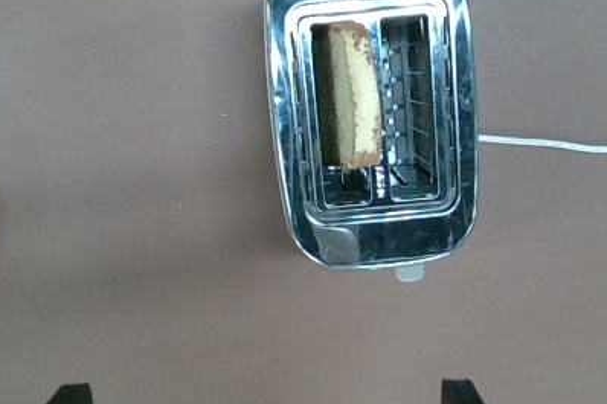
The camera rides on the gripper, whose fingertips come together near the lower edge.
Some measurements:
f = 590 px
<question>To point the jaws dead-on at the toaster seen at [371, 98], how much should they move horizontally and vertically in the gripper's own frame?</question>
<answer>57 mm right, 85 mm up</answer>
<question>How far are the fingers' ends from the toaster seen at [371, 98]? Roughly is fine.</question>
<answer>~269 mm</answer>
